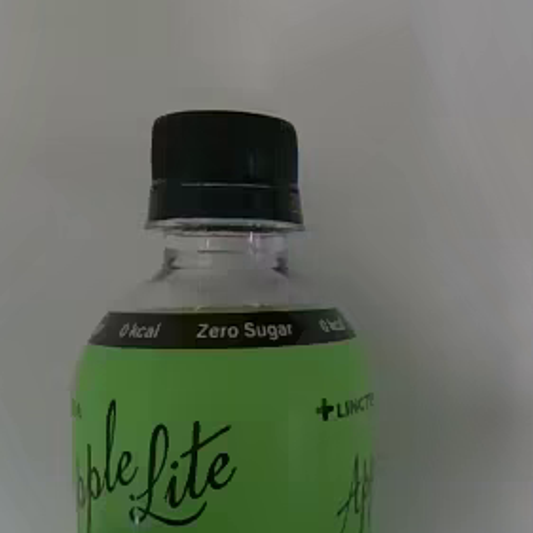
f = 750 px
[INFO] the dark cap est. width: 1.1in.
